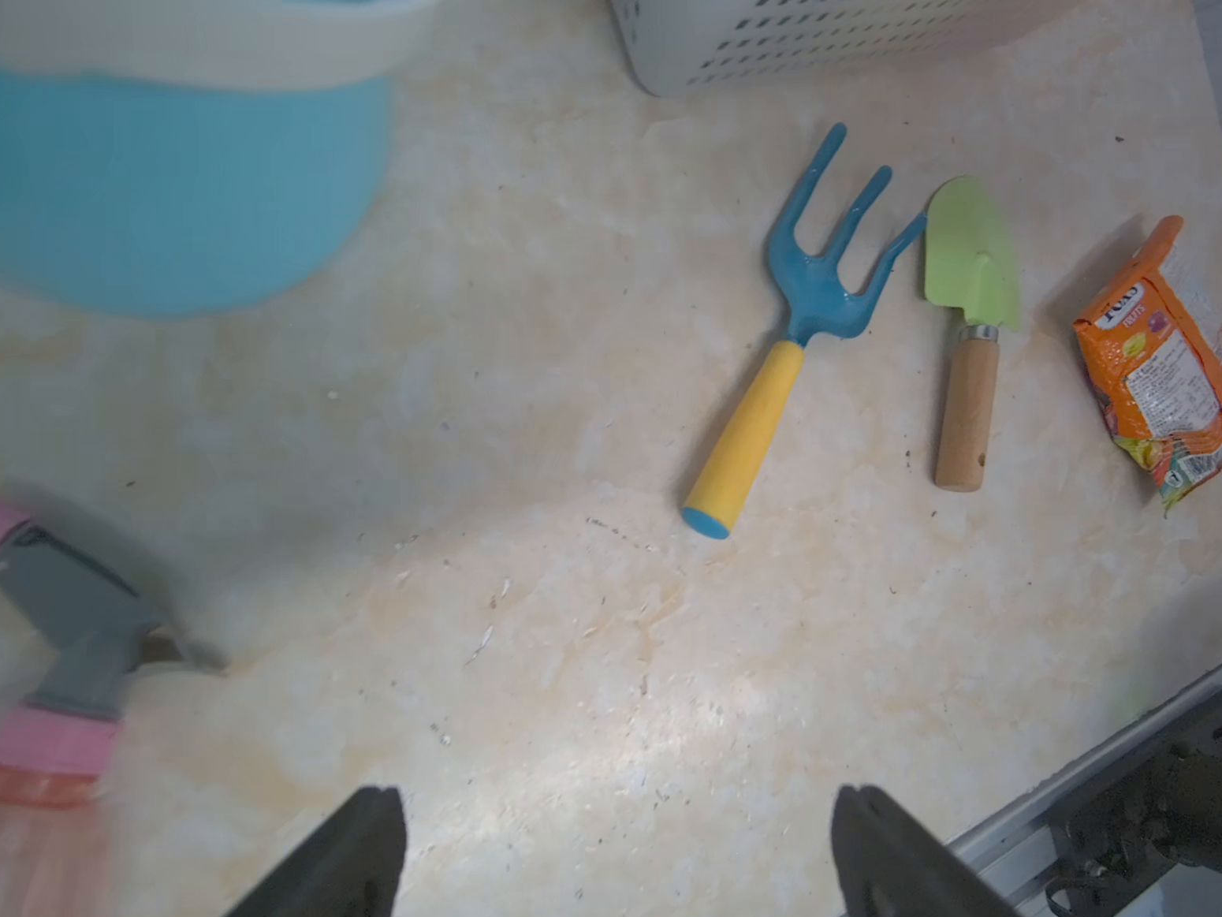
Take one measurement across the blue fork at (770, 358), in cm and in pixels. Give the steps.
True size ≈ 20.6 cm
Edges: (683, 507), (884, 166)
Apparent size = √((884 - 683)² + (507 - 166)²) = 396 px
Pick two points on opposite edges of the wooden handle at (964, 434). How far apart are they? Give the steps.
True size ≈ 8.1 cm
Edges: (957, 490), (978, 337)
Apparent size = √((978 - 957)² + (490 - 337)²) = 154 px
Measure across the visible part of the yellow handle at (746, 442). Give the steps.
True size ≈ 10.1 cm
Edges: (700, 531), (798, 345)
Apparent size = √((798 - 700)² + (531 - 345)²) = 210 px
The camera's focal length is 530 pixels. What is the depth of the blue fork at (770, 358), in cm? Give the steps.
Depth = focal length · true size / apparent size = 530 · 20.6 / 396 = 27.6 cm
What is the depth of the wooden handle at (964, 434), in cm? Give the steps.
Depth = focal length · true size / apparent size = 530 · 8.1 / 154 = 27.9 cm
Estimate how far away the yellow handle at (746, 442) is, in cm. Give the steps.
Depth = focal length · true size / apparent size = 530 · 10.1 / 210 = 25.5 cm
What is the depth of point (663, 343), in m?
0.260
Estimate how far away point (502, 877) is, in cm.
22.4
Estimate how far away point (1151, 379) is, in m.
0.328
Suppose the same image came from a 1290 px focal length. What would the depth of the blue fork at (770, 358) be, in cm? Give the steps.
Depth = focal length · true size / apparent size = 1290 · 20.6 / 396 = 67.1 cm
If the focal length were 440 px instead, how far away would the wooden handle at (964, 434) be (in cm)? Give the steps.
Depth = focal length · true size / apparent size = 440 · 8.1 / 154 = 23.1 cm
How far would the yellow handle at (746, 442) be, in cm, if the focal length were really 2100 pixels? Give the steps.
Depth = focal length · true size / apparent size = 2100 · 10.1 / 210 = 101.0 cm
